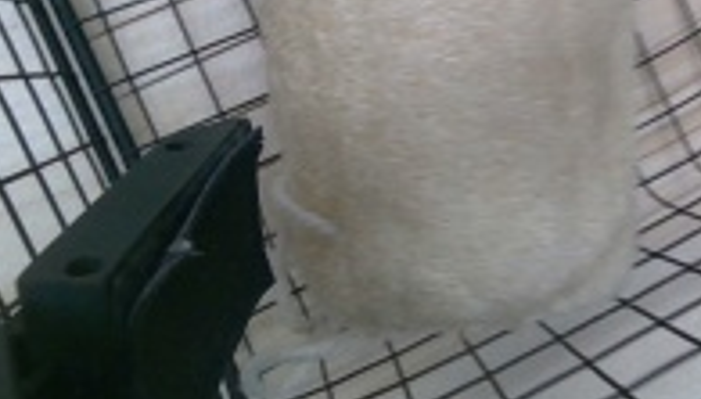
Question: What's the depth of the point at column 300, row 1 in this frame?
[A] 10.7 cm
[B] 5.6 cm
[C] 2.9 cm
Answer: [A] 10.7 cm

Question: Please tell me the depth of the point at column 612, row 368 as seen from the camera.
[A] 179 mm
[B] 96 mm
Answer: [A] 179 mm

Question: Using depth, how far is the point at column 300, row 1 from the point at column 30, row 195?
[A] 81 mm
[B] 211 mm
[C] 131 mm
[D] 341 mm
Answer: [A] 81 mm

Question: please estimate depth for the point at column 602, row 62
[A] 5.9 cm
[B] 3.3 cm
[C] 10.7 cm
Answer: [C] 10.7 cm

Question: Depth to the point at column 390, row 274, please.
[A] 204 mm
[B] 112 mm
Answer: [B] 112 mm

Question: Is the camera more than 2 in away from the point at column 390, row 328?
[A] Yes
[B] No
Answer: [A] Yes

